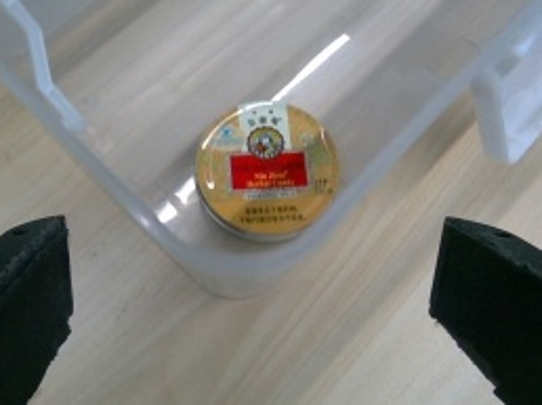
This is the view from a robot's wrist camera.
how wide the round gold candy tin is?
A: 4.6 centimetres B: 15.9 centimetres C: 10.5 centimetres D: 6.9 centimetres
D
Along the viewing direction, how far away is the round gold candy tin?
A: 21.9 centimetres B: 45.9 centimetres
A
